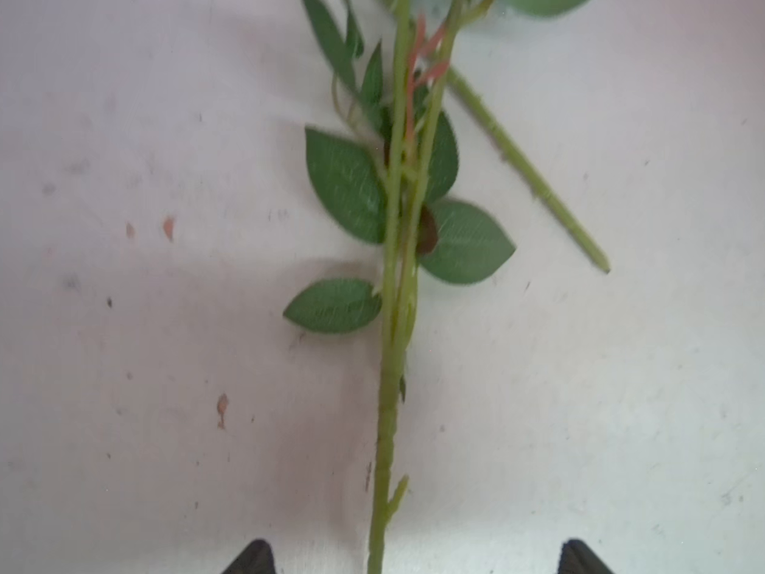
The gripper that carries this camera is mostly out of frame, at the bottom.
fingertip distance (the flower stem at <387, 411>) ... 62 millimetres
